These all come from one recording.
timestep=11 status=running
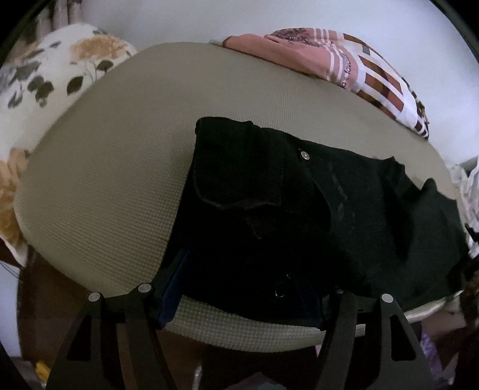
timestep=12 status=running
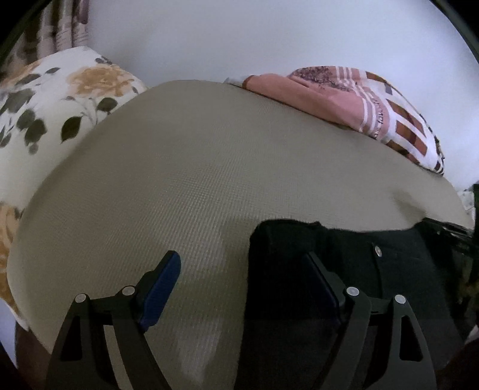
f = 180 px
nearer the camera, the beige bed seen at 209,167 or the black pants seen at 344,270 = the black pants
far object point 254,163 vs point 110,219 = point 254,163
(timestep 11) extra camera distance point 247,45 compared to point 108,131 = 15.1 centimetres
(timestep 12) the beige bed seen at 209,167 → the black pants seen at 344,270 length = 16.0 centimetres
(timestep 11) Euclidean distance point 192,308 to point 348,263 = 12.5 centimetres
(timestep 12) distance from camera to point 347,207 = 18.5 centimetres
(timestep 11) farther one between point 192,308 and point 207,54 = point 207,54
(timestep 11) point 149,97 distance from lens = 21.5 centimetres
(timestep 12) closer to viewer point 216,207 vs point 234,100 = point 216,207
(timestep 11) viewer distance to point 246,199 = 11.7 centimetres
